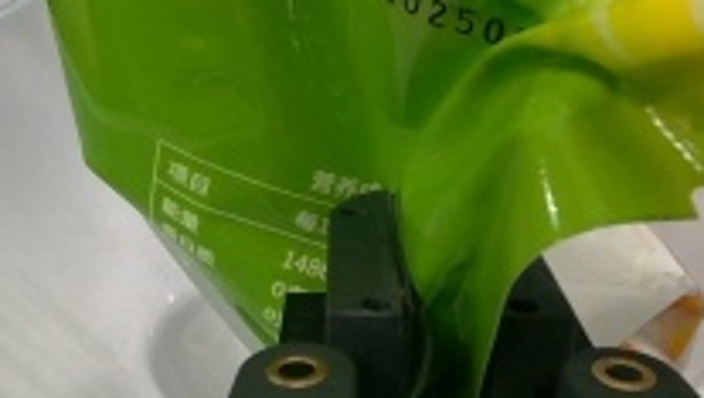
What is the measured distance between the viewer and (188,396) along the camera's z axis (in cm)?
18.7

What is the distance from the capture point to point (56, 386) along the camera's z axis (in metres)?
0.19

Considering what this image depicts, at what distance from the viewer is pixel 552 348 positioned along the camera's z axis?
7.8 centimetres

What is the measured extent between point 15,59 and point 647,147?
14.4cm

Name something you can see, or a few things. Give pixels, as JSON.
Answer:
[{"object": "green snack bag", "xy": [348, 45]}]

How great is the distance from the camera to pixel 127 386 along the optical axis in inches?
7.63

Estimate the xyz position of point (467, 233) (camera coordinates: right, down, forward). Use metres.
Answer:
(0.013, 0.004, 0.081)

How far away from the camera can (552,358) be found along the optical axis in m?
0.08

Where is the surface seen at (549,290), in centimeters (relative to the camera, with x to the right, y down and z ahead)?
(2.2, 1.0, 8.2)

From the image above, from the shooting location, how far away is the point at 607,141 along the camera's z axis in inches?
2.79

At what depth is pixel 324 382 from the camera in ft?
0.23

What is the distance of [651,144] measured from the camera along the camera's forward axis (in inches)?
2.78
